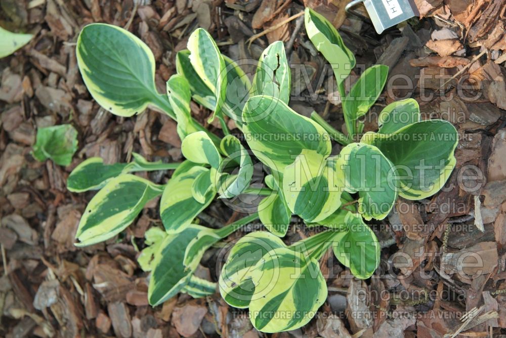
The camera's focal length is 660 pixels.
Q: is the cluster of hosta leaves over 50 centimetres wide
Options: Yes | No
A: No
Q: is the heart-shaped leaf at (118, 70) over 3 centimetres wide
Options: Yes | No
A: Yes
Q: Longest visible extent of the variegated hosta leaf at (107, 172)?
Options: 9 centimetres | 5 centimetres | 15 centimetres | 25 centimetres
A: 9 centimetres
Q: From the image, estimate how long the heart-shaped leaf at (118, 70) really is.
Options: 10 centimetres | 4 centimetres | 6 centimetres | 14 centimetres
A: 10 centimetres
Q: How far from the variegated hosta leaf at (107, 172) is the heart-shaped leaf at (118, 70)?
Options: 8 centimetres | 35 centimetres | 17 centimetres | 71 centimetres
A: 8 centimetres
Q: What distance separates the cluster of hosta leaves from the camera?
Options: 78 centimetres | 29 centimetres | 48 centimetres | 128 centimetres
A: 48 centimetres
